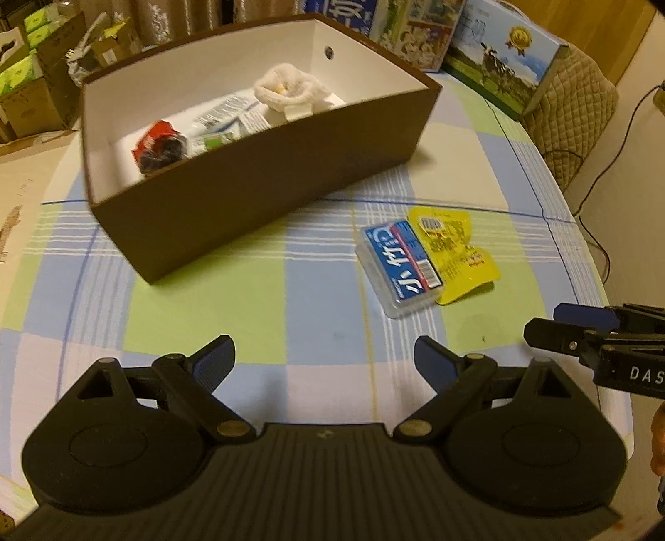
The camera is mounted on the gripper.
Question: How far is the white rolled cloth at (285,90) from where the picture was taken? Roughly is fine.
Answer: 34 centimetres.

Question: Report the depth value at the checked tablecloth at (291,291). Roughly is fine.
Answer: 27 centimetres.

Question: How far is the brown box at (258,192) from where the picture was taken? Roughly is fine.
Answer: 25 centimetres.

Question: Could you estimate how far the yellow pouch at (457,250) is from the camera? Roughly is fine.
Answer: 29 centimetres.

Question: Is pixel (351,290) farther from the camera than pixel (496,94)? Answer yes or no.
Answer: No.

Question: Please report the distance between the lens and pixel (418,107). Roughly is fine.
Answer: 28 centimetres.

